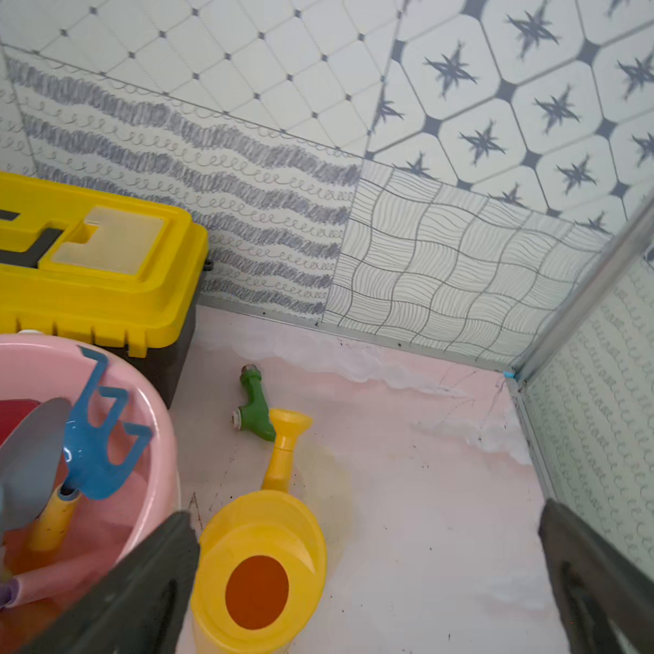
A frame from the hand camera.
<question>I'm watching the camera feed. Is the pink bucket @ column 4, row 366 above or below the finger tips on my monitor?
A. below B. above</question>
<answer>B</answer>
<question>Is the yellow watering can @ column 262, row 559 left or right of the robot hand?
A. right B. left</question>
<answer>B</answer>
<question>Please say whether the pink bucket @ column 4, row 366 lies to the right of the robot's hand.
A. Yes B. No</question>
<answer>B</answer>
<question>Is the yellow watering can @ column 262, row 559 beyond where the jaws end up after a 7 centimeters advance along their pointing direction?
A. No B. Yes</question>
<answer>B</answer>
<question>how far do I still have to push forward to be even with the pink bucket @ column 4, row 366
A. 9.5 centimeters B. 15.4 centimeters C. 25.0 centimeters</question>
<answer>B</answer>
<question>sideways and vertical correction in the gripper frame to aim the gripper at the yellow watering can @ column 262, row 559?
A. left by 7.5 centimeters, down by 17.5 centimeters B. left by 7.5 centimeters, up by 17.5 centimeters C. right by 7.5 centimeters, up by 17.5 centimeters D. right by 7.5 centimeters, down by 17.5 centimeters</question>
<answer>A</answer>
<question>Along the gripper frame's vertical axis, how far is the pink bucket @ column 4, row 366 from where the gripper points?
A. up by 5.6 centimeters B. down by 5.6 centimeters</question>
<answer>B</answer>
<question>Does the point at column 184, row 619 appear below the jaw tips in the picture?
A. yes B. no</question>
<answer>A</answer>
